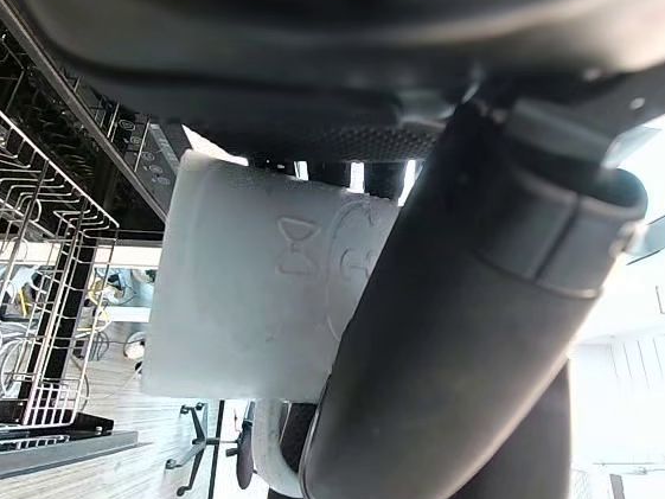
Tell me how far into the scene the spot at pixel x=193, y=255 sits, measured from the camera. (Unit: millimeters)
About 81 mm
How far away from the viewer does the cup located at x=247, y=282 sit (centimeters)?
About 8.0 cm
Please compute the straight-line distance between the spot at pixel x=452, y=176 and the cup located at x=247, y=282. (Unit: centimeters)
About 5.1 cm
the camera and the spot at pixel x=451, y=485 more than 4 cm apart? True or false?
True
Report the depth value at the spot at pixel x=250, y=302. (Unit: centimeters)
About 8.0 cm
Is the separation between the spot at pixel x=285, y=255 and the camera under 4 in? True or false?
True
